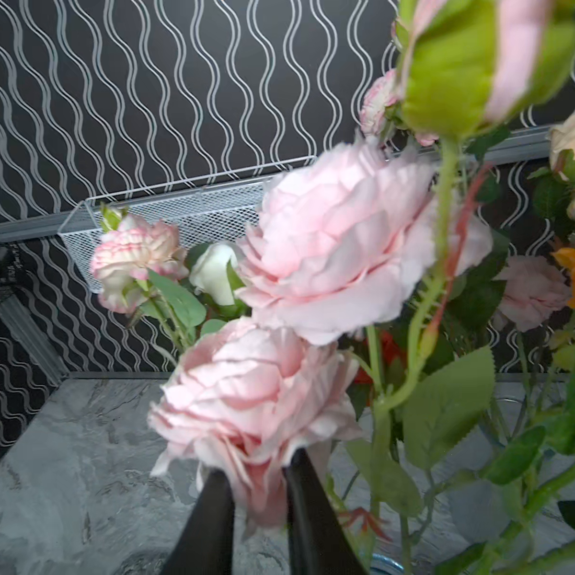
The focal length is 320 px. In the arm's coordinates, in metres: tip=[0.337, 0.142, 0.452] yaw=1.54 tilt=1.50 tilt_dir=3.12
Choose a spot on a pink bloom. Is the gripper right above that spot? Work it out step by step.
Pink bloom: at (257, 402)
Spot straight below the gripper: (257, 462)
Gap right in the picture ~ 0.004 m
Gap up in the picture ~ 0.007 m
Picture right, in the arm's axes = (cos(yaw), sin(yaw)) = (cos(1.54), sin(1.54)) = (0.031, 1.000)
Picture up, in the arm's axes = (-sin(yaw), cos(yaw)) = (-1.000, 0.031)
Move = gap right * picture right + gap up * picture up = 0.004 * (0.031, 1.000) + 0.007 * (-1.000, 0.031) = (-0.007, 0.004) m
New position = tip + move = (0.337, 0.142) + (-0.007, 0.004) = (0.330, 0.146) m
Length of the move = sqrt((-0.007)**2 + 0.004**2) = 0.008 m
Lined up (within 0.02 m)? 0.008 < 0.02, so yes
